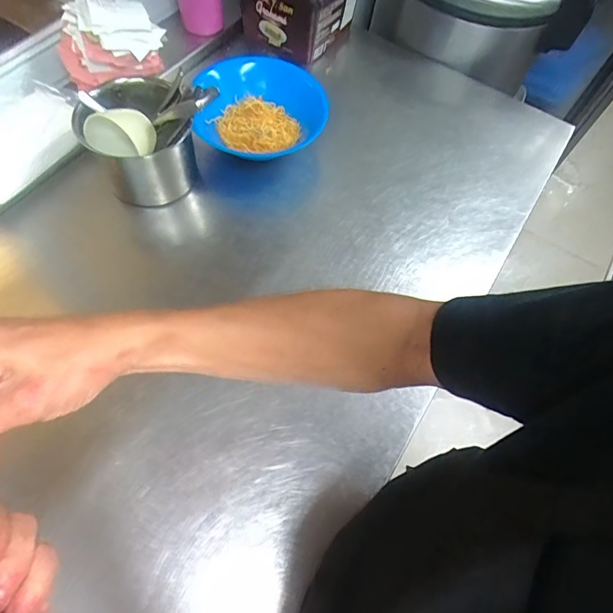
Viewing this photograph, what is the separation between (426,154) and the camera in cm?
73.8

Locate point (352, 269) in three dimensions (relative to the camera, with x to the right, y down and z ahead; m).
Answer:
(0.067, -0.055, 0.635)

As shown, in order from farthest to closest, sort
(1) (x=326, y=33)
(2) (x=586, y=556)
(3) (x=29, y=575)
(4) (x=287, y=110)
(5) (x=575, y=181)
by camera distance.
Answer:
(5) (x=575, y=181), (1) (x=326, y=33), (4) (x=287, y=110), (3) (x=29, y=575), (2) (x=586, y=556)

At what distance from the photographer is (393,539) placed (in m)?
0.334

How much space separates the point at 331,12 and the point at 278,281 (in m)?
0.566

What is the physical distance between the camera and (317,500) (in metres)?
0.496

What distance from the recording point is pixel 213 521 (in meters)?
0.480

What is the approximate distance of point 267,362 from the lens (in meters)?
0.325

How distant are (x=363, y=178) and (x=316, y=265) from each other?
0.628 feet

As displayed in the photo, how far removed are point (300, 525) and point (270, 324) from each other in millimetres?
285

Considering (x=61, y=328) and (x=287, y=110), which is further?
(x=287, y=110)

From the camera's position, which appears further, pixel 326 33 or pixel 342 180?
pixel 326 33

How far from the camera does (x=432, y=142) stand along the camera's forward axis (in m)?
0.740

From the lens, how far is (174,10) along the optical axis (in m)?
0.830

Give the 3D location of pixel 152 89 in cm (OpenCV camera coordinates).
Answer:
(-22.8, -32.3, 64.0)

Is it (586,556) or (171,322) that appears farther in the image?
(171,322)

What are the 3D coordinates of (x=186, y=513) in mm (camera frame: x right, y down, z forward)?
(-135, 231, 481)

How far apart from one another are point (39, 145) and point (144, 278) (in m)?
0.240

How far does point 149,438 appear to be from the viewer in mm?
509

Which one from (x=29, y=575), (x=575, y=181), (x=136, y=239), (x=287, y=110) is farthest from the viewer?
(x=575, y=181)

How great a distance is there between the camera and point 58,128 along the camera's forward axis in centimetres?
65.5

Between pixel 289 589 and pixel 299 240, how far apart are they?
45.1 centimetres

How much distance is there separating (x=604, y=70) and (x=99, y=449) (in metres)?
1.303
